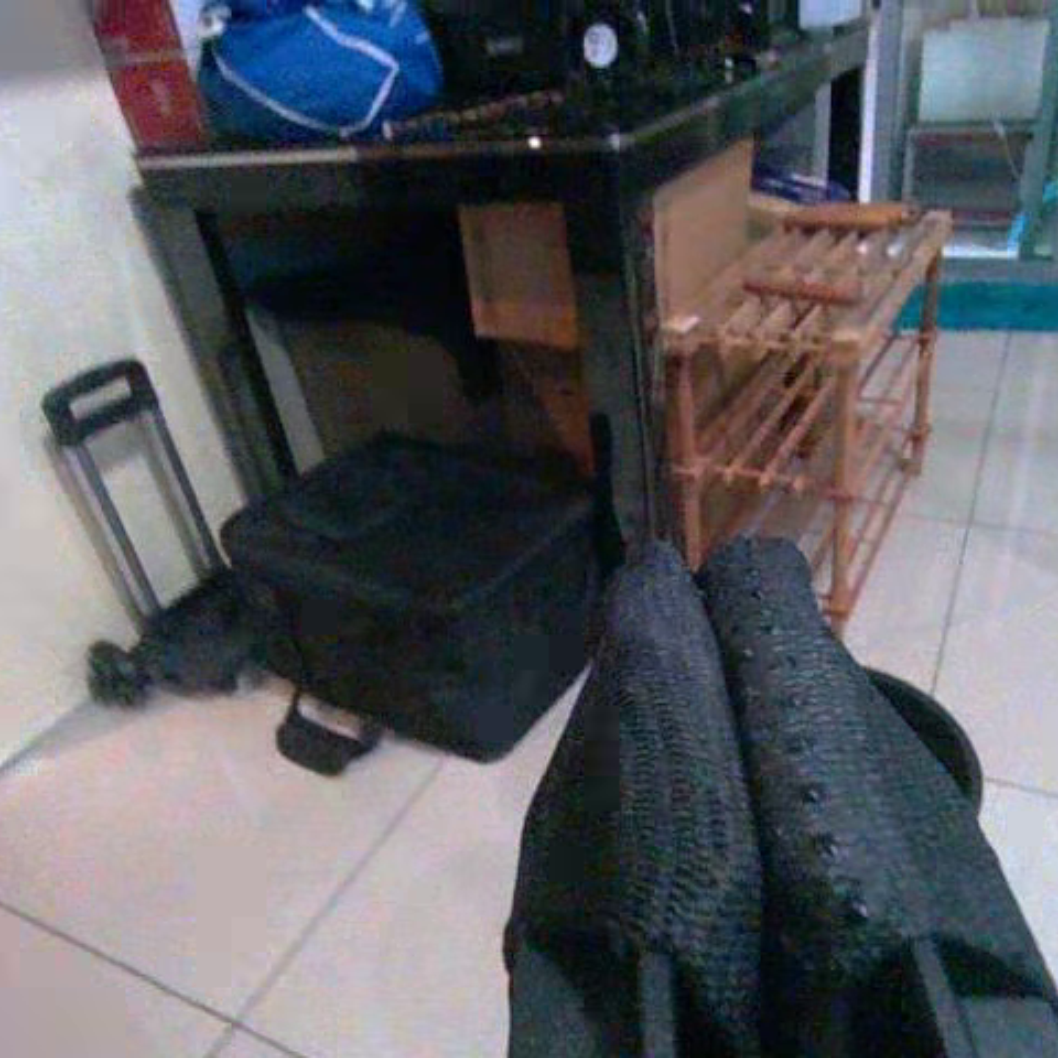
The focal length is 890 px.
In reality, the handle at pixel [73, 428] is 7 centimetres wide.
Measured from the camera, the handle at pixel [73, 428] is 109 centimetres away.
